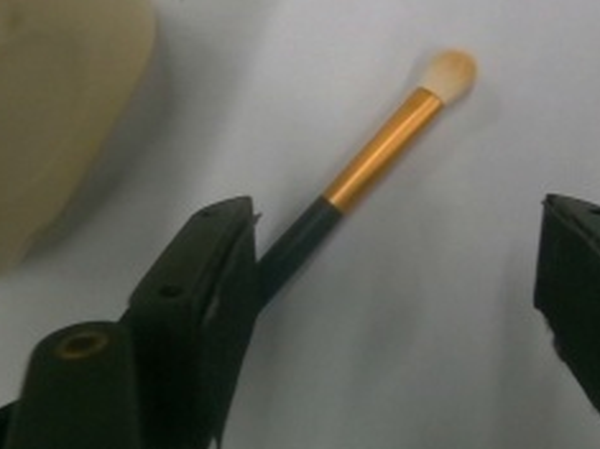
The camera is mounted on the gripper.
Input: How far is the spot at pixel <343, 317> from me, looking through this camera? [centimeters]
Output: About 13 cm from the camera.
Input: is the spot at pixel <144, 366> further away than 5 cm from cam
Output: Yes
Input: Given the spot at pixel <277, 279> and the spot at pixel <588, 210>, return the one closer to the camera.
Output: The spot at pixel <588, 210> is closer.
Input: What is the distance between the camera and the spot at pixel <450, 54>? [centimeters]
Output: It's about 13 cm away.
